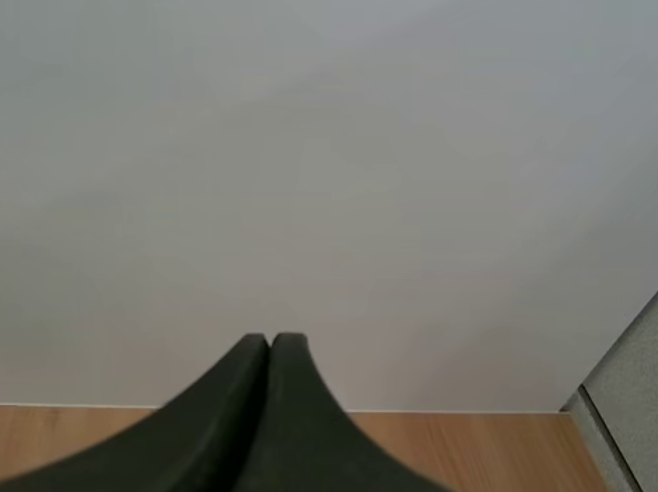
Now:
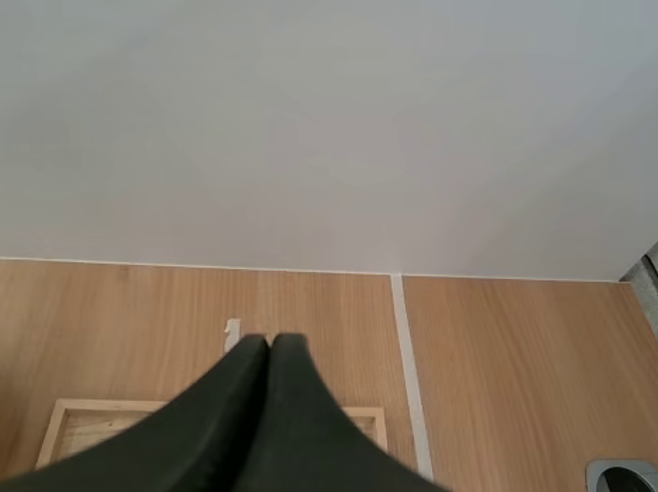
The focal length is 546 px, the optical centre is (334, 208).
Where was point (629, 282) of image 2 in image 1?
[568, 412]
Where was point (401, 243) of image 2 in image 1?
[344, 379]
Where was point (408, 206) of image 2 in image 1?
[349, 344]
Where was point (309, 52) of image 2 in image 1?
[250, 206]
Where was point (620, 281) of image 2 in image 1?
[560, 411]
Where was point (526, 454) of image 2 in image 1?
out of view
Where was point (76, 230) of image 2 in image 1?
[6, 372]
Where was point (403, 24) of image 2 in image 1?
[337, 183]
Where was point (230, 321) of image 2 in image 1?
hidden
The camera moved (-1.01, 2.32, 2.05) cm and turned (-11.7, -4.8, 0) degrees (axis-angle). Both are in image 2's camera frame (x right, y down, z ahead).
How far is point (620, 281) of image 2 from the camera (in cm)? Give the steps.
Same point in image 1: (560, 411)
Lens distortion: small
With the camera's turn undone = (560, 411) rotated by (11.7, 4.8, 0) degrees = (602, 297)
Disparity in x = 602 - 620 = -18 px
Pixels from centre = 602 - 334 = 268 px
Depth = (focal length * move right - pixels from centre * move ahead) / disparity = (546 * (-1.01) - 268 * 2.05) / (-18) = (-551.46 - 549.4) / (-18) = -1100.86 / (-18) = 61.2 cm
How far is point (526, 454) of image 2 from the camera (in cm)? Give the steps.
Same point in image 1: out of view, so can't triangulate
Estimated depth ~ 46.2 cm
